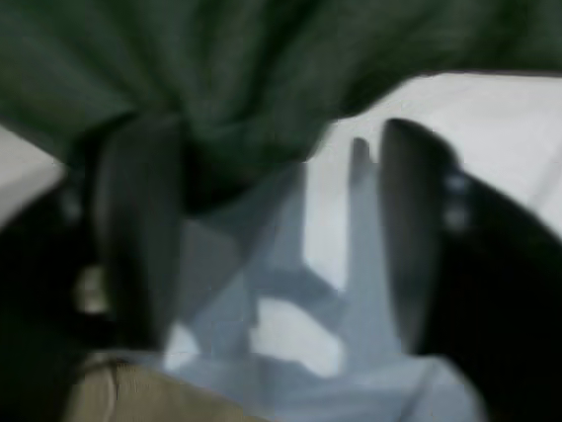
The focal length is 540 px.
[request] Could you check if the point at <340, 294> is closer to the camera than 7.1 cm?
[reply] no
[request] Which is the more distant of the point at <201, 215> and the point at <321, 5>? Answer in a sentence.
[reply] When the point at <201, 215> and the point at <321, 5> are compared by camera distance, the farther is the point at <201, 215>.
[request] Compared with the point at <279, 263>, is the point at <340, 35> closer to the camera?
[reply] yes
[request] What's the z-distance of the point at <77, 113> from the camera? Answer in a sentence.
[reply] The camera sees the point at <77, 113> at a depth of 13.6 cm.
